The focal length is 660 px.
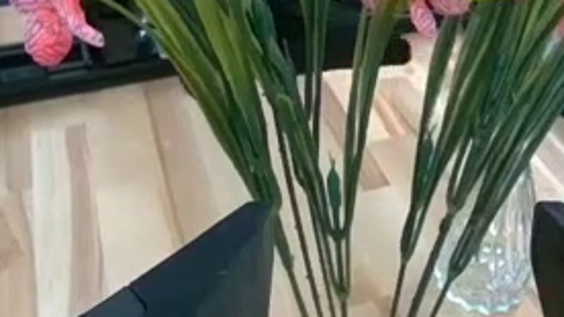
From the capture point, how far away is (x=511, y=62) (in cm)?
21.0

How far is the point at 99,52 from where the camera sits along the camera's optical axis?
0.642 metres

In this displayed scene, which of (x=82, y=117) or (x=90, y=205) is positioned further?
(x=82, y=117)

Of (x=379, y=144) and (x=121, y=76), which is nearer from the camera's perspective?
(x=379, y=144)

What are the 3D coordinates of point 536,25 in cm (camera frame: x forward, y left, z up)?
(20.3, -8.1, 4.2)

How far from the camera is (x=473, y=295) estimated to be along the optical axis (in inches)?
16.87

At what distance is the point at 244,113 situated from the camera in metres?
0.193

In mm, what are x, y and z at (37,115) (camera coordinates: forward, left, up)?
(608, 212, 39)

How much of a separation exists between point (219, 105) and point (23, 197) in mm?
386

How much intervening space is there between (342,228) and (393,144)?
349 mm

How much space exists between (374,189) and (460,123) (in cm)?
30.4

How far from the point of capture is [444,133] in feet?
0.750

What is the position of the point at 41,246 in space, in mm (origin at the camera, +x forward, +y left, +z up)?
(495, 168, -61)

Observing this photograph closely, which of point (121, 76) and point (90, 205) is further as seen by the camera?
point (121, 76)

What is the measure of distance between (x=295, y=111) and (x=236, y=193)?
330 mm

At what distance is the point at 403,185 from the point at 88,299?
24.5 cm

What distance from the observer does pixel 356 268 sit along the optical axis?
1.533ft

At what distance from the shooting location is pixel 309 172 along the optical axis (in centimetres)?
21.2

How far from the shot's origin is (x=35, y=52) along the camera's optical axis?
0.163 meters

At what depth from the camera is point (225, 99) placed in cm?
19.1

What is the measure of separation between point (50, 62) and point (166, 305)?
0.110 meters
